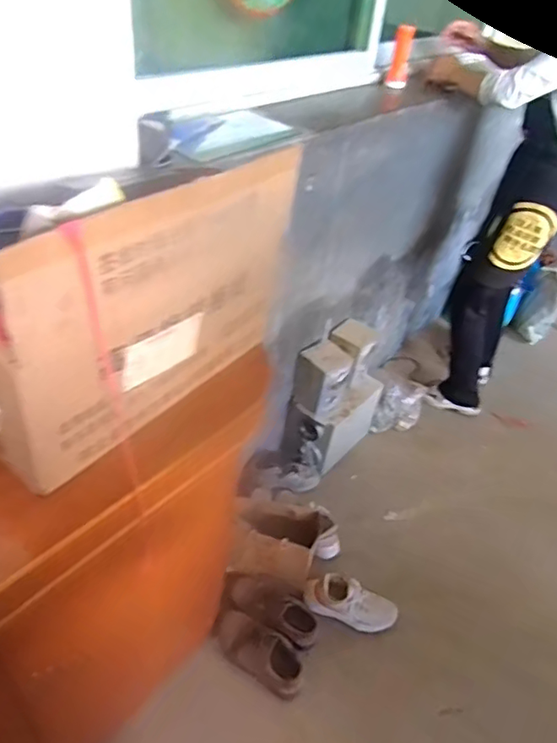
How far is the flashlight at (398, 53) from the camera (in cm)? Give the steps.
Endpoints: (410, 25), (393, 89)
Actual span ≈ 20.4 cm
Apparent span = √((410 − 393)² + (89 − 25)²) = 66 px
Focal length ≈ 540 px
Depth = focal length × actual span / apparent span = 540 × 20.4 / 66 = 166.9 cm
